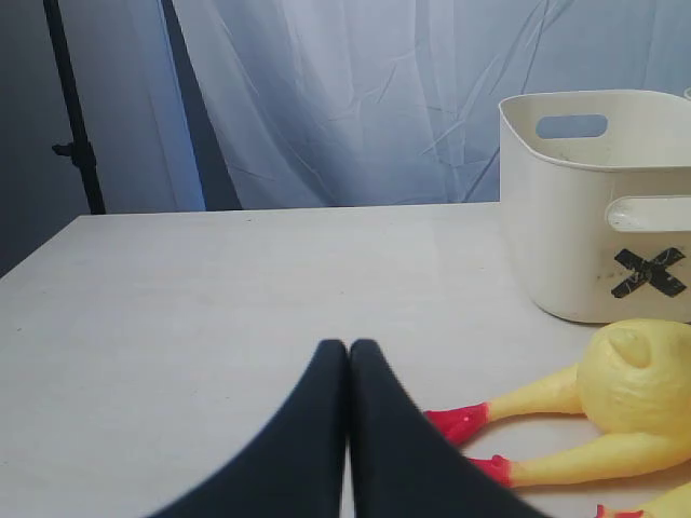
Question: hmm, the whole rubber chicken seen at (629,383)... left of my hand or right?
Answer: Right

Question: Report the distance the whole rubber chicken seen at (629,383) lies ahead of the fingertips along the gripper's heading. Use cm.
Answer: 15.7 centimetres

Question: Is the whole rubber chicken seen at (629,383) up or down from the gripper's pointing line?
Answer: Down

